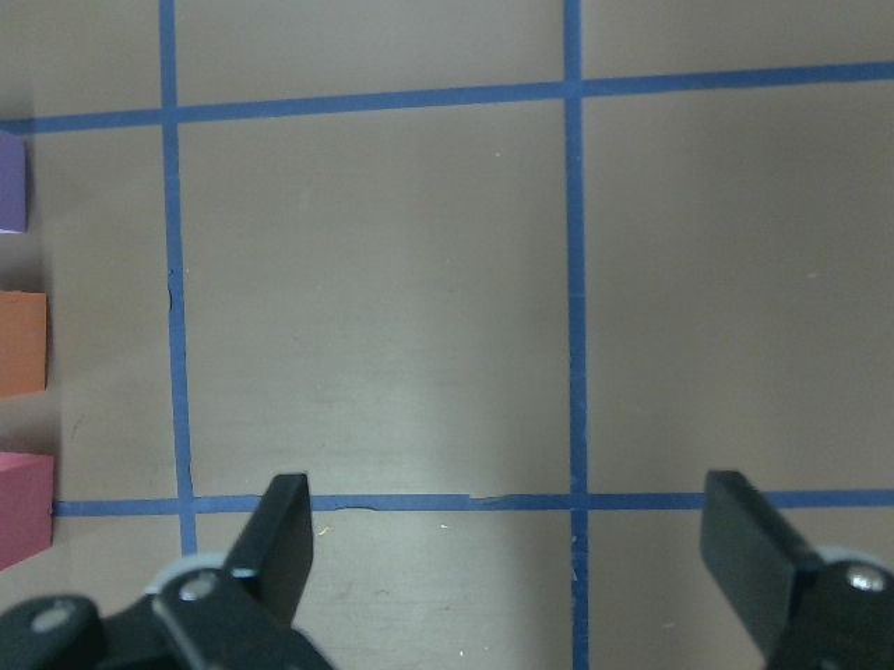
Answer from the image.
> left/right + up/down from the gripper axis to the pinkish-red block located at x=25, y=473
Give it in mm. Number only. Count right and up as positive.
[-274, -91]
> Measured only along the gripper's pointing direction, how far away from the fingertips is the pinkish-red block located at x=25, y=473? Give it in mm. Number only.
208
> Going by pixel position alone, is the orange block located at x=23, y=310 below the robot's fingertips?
no
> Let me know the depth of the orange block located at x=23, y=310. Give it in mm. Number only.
386
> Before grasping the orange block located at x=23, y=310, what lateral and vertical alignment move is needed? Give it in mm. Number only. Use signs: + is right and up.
[-275, 5]
